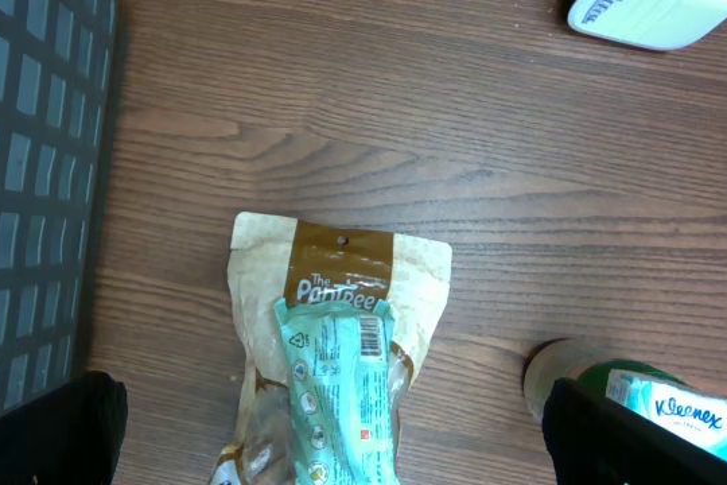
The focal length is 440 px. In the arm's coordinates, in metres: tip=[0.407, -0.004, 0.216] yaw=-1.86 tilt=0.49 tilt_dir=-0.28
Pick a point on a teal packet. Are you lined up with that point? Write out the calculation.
Teal packet: pixel (335, 336)
Where the gripper would land: (329, 308)
Error right in the picture ~ 0.004 m
Error up in the picture ~ -0.017 m
Picture right, in the arm's axes = (cos(yaw), sin(yaw)) = (cos(-1.86), sin(-1.86)) = (-0.285, -0.958)
Picture up, in the arm's axes = (-sin(yaw), cos(yaw)) = (0.958, -0.285)
Move = error right * picture right + error up * picture up = 0.004 * (-0.285, -0.958) + (-0.017) * (0.958, -0.285) = (-0.017, 0.001) m
Goal = tip + move = (0.407, -0.004) + (-0.017, 0.001) = (0.390, -0.003) m
Distance to move = sqrt((-0.017)**2 + 0.001**2) = 0.017 m
Lined up (within 0.02 m)? 0.017 < 0.02, so yes
